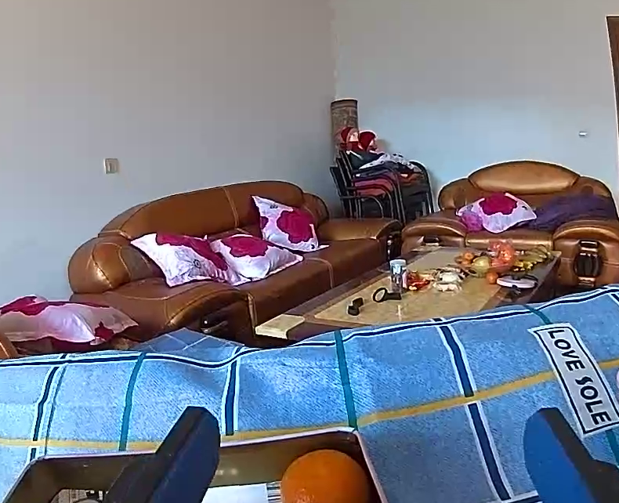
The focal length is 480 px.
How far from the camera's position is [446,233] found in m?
3.21

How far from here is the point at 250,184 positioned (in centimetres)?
336.7

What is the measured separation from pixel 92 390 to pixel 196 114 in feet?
10.19

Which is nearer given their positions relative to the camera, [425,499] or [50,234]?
[425,499]

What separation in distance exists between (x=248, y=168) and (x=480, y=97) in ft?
6.79

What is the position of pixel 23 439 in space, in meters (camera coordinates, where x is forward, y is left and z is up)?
(0.298, 0.222, -0.135)

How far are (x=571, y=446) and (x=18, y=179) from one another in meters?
2.65

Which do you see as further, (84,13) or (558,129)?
(558,129)

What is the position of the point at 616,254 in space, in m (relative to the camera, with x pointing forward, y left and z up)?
(2.573, -1.905, 0.009)

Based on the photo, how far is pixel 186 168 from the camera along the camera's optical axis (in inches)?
123.06

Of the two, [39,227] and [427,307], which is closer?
[427,307]

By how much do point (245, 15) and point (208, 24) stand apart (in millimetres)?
446

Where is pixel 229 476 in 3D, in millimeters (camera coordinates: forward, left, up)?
(254, 49, -128)

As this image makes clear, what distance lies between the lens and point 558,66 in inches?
136.32

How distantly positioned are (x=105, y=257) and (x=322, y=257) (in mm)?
1264

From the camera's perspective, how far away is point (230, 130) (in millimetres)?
3443

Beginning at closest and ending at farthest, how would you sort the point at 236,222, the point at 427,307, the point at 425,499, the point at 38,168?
the point at 425,499 < the point at 427,307 < the point at 38,168 < the point at 236,222

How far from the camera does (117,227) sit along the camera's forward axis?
2528 millimetres

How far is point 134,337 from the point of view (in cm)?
165.1

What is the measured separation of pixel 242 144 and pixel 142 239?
1.40 m

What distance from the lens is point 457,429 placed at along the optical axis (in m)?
0.27

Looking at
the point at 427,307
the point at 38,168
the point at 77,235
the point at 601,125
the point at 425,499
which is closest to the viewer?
the point at 425,499

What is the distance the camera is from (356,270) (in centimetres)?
299.4
